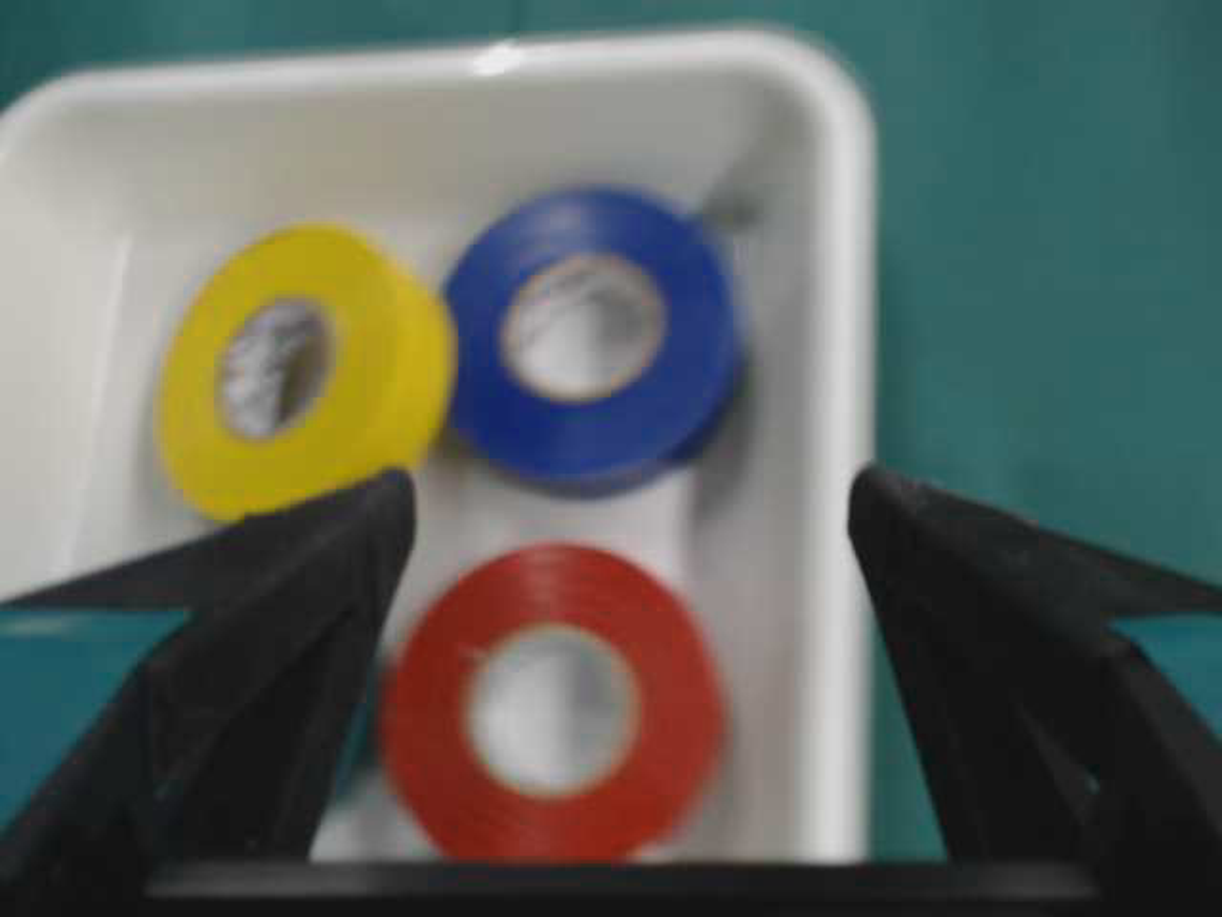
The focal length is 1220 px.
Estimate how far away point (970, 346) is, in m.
0.287
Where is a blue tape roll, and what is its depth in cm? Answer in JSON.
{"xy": [596, 444], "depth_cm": 27.2}
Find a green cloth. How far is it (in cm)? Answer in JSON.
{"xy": [1051, 128], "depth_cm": 29.9}
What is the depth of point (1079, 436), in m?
0.277
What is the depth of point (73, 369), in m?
0.315
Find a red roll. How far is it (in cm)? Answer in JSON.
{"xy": [587, 591], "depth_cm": 26.3}
